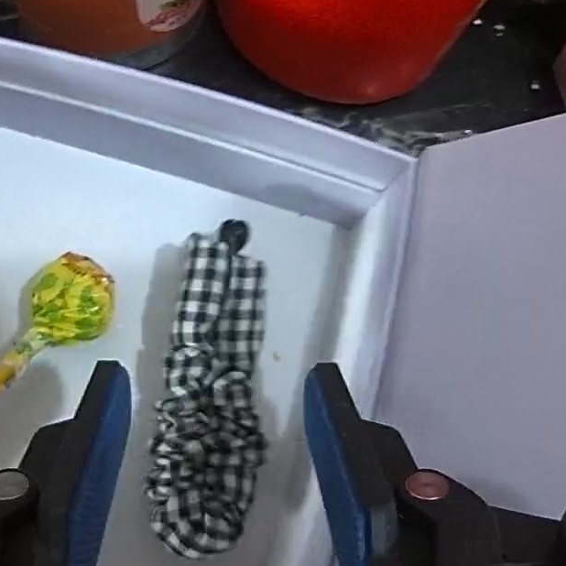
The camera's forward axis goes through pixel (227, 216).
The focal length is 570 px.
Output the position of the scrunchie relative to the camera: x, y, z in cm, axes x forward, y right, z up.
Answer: (15.7, -0.3, -4.4)
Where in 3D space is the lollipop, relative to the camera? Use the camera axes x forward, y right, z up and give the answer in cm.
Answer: (16.0, -4.3, -2.2)
